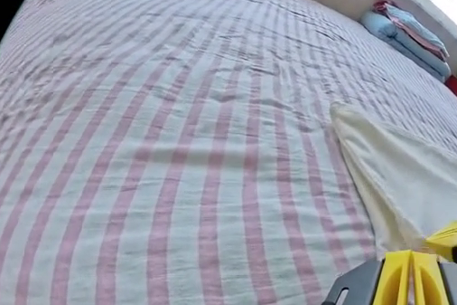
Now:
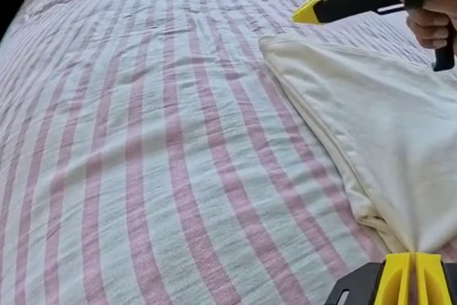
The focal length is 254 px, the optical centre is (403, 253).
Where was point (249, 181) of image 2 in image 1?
[303, 217]
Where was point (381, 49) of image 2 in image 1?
[426, 134]
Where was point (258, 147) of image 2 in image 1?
[315, 193]
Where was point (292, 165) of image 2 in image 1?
[338, 214]
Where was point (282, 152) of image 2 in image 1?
[332, 203]
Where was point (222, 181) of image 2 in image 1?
[282, 210]
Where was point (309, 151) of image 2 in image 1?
[353, 208]
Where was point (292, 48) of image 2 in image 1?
[355, 118]
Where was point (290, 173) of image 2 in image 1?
[335, 220]
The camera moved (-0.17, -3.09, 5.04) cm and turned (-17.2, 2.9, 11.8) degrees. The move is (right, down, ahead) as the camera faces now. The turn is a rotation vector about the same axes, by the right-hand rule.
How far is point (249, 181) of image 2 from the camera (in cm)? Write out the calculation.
In image 1: (303, 217)
Lens distortion: too large to triangulate
Depth ≈ 21.6 cm
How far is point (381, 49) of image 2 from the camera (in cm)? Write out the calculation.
In image 1: (426, 134)
Lens distortion: too large to triangulate
Depth ≈ 58.2 cm
